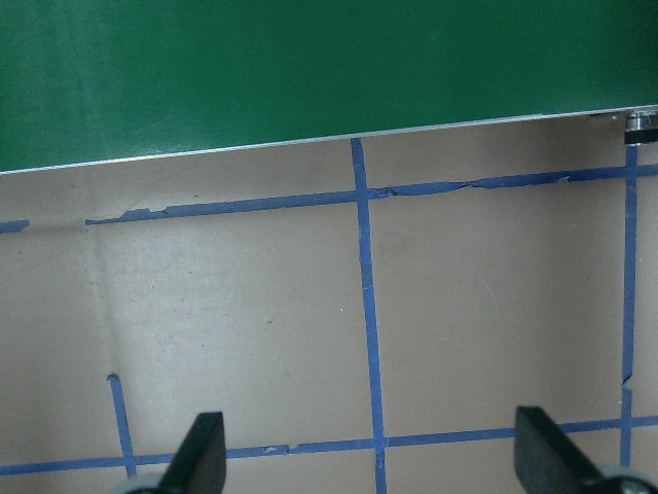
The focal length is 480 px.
Q1. Tell me: point x=433, y=460 or point x=322, y=33, which is nearer the camera?
A1. Point x=322, y=33, it seems.

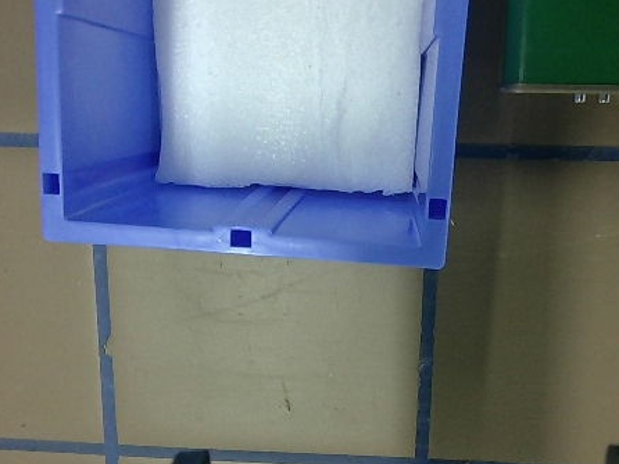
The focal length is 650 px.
Q2. Tell me: point x=271, y=393 or point x=362, y=68, which is nearer the camera?
A2. Point x=362, y=68, it seems.

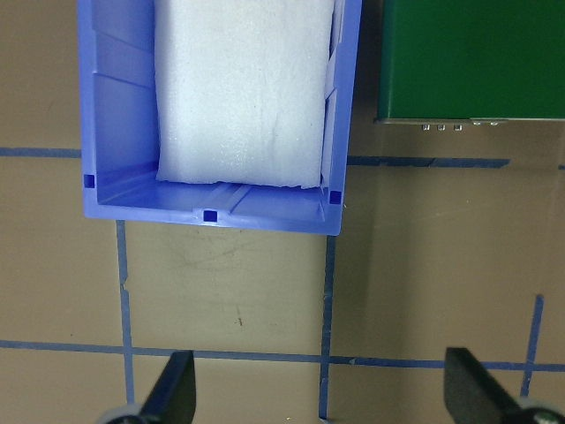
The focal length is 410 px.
Q3. Tell me: point x=38, y=409 or point x=511, y=192, which is nearer the camera?
A3. Point x=511, y=192, it seems.

